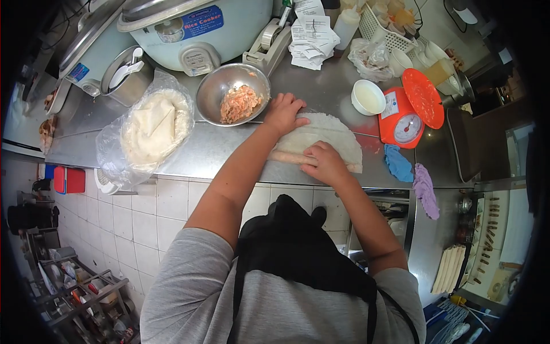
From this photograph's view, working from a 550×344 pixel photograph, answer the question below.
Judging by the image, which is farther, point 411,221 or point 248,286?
point 411,221

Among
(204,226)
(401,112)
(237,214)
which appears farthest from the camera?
(401,112)

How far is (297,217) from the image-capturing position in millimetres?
745

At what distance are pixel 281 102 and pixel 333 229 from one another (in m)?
1.076

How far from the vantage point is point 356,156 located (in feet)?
1.377

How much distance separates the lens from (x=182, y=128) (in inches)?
15.56

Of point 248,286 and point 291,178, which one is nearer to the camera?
point 248,286

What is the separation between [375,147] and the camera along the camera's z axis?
0.441 meters

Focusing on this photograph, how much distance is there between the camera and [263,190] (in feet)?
3.990

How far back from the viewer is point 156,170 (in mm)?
400

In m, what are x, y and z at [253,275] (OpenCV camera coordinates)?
(-0.023, 0.122, 0.183)

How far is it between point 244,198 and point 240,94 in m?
0.269

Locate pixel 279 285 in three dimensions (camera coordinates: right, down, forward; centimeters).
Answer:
(0.8, 13.5, 18.0)

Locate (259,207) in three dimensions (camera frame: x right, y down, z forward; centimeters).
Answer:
(-9.3, 24.4, 121.2)

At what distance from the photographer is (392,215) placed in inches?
27.50

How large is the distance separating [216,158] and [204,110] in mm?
118

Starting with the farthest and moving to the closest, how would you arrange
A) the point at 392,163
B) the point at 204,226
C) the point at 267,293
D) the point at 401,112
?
the point at 392,163 > the point at 401,112 > the point at 204,226 > the point at 267,293

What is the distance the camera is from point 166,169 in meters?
0.406

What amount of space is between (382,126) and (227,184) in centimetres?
44.3

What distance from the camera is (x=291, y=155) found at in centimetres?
39.8

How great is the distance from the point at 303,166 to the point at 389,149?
273 mm

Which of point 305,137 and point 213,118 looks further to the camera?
point 305,137

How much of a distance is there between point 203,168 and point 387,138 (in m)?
0.497
